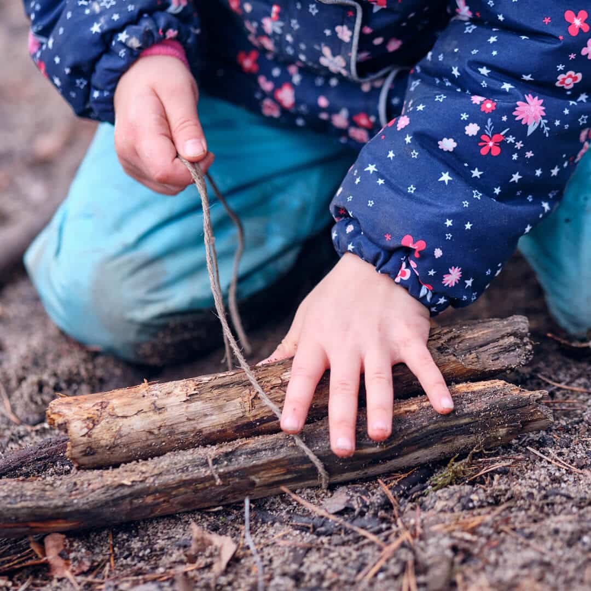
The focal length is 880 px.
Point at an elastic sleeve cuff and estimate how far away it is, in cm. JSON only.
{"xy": [386, 263], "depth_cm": 54.9}
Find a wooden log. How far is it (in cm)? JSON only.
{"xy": [238, 401], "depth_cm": 52.2}
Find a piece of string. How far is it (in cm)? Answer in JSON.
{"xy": [223, 319], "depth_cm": 53.4}
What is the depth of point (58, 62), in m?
0.64
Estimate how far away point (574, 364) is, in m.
0.64
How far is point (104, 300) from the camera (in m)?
0.77
